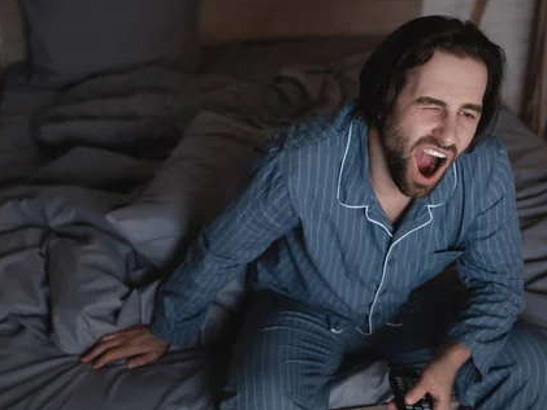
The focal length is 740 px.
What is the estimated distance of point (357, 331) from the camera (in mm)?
1445

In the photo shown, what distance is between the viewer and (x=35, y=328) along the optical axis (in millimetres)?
1470

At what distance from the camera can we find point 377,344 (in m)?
1.45

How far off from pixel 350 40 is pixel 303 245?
1.51m

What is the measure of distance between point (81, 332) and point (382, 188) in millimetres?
637

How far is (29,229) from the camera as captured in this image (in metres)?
1.65

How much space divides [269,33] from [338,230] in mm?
1624

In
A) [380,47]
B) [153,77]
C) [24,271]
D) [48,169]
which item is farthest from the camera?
[153,77]

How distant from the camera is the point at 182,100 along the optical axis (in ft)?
7.22

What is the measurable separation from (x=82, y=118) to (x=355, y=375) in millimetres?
1182

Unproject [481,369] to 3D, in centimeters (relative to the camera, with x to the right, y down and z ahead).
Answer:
(38, 30, 134)

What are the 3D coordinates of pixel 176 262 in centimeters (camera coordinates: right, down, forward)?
(-21, 12, 155)

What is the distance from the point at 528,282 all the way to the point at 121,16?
5.27 feet

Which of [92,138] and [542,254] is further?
[92,138]

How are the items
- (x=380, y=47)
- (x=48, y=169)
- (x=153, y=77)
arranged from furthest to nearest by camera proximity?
1. (x=153, y=77)
2. (x=48, y=169)
3. (x=380, y=47)

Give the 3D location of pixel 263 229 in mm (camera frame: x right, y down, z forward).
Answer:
(-19, 43, 1321)

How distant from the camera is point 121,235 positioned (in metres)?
1.56

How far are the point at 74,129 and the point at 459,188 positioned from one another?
116 centimetres

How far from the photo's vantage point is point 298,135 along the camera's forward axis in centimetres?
132

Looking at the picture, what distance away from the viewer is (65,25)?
8.11ft

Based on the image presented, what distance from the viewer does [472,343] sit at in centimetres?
133

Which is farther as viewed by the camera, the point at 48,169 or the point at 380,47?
the point at 48,169
